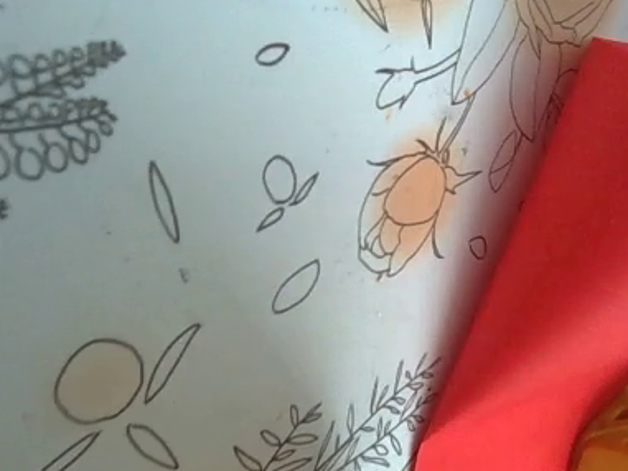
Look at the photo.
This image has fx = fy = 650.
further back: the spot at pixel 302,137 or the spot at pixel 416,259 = spot at pixel 416,259
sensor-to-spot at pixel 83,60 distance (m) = 0.055
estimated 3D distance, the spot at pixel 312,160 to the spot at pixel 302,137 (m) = 0.003
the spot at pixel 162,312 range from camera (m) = 0.067
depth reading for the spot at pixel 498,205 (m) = 0.108
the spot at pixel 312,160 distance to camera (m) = 0.076
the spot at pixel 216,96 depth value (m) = 0.065
